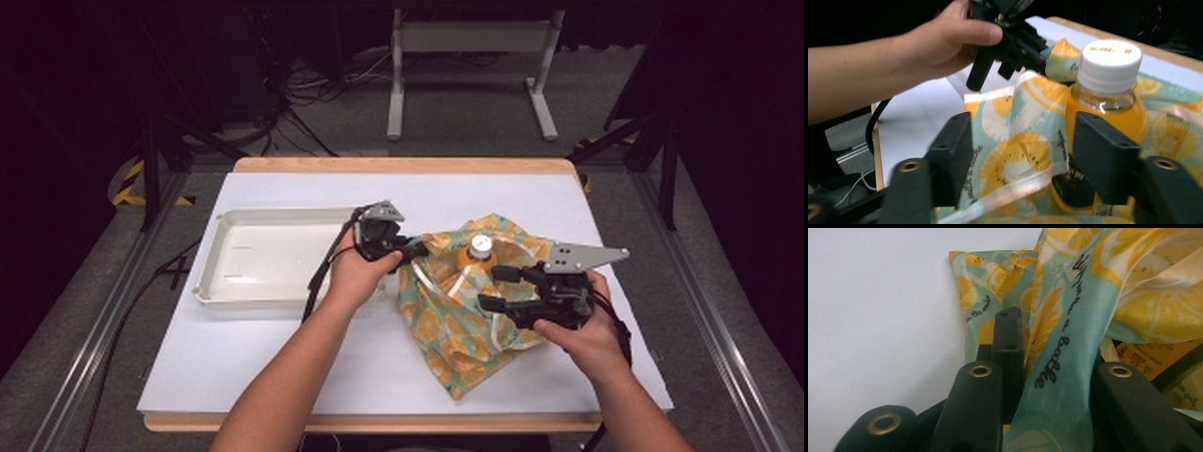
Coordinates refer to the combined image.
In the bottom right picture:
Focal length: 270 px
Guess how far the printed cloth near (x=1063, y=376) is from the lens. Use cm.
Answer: 8.0 cm
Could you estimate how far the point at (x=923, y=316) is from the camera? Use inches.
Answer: 8.1 in
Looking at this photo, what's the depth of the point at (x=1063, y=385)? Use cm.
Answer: 8.0 cm
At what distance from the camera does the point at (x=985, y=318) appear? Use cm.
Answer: 18.6 cm
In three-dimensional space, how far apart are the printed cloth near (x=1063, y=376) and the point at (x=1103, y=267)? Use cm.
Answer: 3.9 cm
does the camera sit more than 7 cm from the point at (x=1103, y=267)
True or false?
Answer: True
